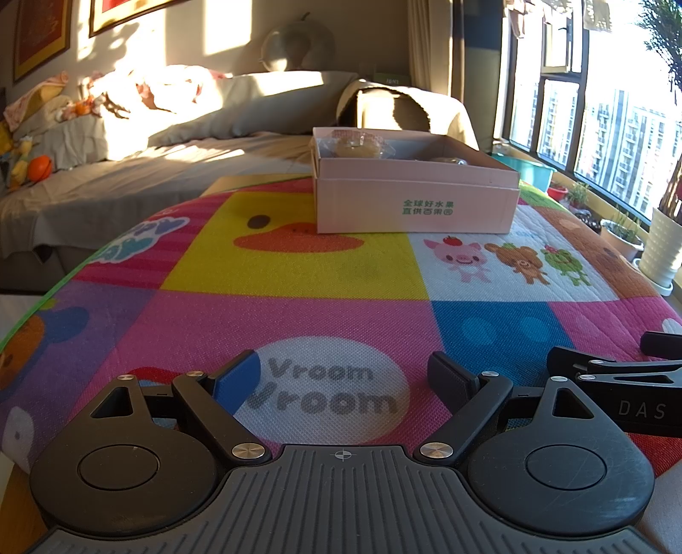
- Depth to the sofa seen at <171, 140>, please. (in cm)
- I'd estimate 117.2 cm.
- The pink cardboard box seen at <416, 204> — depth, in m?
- Approximately 0.270 m.
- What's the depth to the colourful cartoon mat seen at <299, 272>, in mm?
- Depth: 232 mm.
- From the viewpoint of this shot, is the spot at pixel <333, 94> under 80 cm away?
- Nope
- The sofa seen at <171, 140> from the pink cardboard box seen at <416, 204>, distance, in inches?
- I'd say 52.9 in.
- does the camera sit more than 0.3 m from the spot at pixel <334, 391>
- Nope
